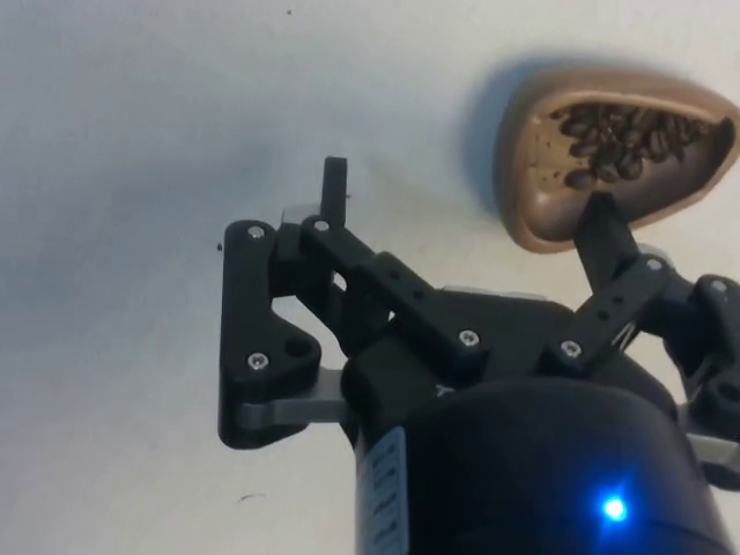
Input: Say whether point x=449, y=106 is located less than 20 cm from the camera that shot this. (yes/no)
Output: No
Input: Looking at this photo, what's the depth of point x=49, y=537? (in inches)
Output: About 17.6 in
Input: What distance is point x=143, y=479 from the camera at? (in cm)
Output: About 41.4 cm
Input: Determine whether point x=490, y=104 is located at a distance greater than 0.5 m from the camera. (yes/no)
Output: No
